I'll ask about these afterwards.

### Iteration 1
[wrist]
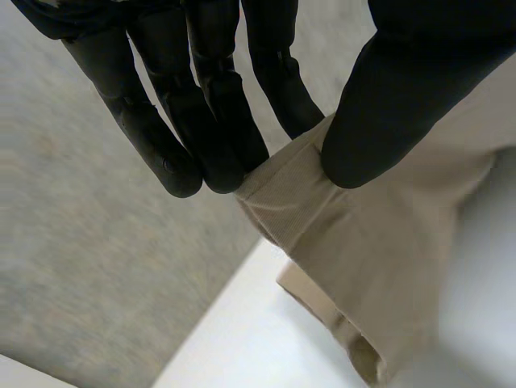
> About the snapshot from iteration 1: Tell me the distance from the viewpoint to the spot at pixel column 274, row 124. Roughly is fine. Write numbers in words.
Sixty-five centimetres

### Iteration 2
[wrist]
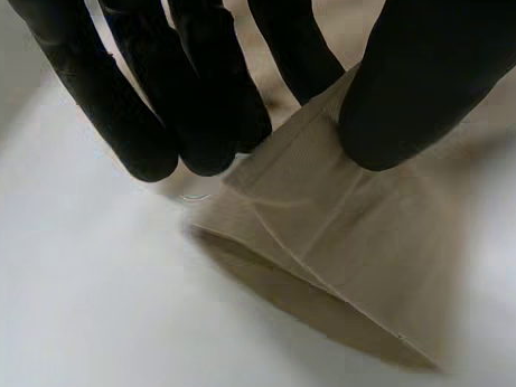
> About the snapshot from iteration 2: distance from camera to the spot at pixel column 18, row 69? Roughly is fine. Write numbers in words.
Sixty-one centimetres
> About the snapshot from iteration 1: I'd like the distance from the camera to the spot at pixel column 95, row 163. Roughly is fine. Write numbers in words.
Fifty-four centimetres

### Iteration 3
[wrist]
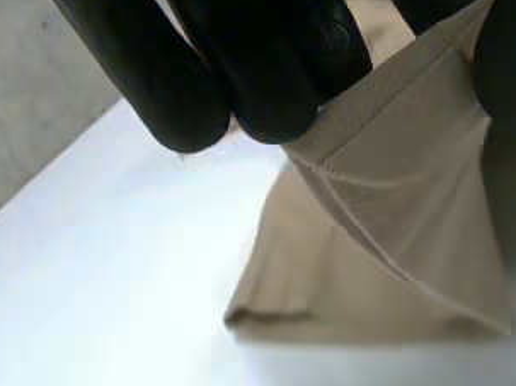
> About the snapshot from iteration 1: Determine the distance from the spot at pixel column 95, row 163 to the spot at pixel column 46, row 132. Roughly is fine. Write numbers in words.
Nine centimetres
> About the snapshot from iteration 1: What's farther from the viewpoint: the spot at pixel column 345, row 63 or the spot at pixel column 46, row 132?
The spot at pixel column 345, row 63
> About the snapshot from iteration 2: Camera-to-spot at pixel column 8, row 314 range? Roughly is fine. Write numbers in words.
Forty centimetres
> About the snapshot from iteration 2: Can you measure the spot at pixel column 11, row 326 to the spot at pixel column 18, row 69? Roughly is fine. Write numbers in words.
Thirty-nine centimetres
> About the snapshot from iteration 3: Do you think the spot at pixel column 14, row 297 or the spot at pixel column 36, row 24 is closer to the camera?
The spot at pixel column 14, row 297
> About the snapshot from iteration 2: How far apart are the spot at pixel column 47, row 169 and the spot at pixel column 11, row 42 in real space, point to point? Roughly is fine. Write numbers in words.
Twenty-three centimetres
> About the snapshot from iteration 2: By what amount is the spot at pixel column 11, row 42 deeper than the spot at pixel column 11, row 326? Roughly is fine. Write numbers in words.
Twenty-one centimetres
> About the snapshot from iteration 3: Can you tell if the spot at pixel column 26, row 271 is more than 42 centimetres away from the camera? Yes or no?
Yes
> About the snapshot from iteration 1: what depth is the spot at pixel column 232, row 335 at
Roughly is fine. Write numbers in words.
Fifty-two centimetres
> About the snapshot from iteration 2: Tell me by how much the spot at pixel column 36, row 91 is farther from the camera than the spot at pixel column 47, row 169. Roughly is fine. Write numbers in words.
Thirteen centimetres
